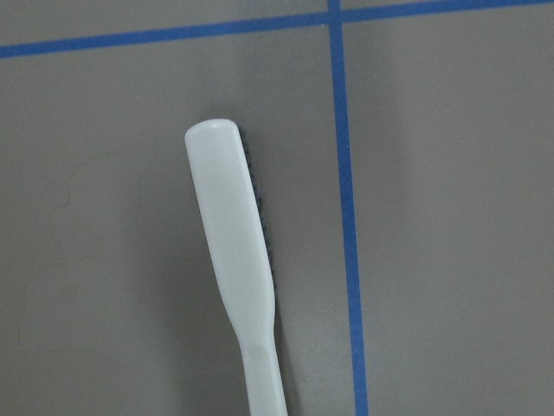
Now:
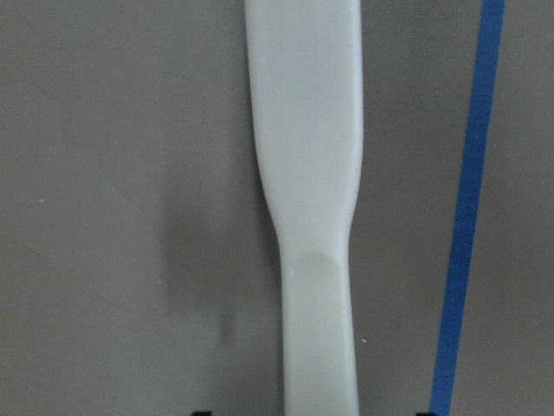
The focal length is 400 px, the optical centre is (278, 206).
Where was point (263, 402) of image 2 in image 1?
out of view
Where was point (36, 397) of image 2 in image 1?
out of view
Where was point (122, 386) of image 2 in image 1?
out of view
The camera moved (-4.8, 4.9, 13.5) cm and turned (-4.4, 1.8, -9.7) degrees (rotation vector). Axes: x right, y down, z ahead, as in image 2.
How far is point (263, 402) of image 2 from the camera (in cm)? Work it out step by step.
Match in image 1: out of view, so can't triangulate
Depth ~ 20.0 cm
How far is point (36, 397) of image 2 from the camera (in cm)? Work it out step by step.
Match in image 1: out of view, so can't triangulate
Depth ~ 20.5 cm
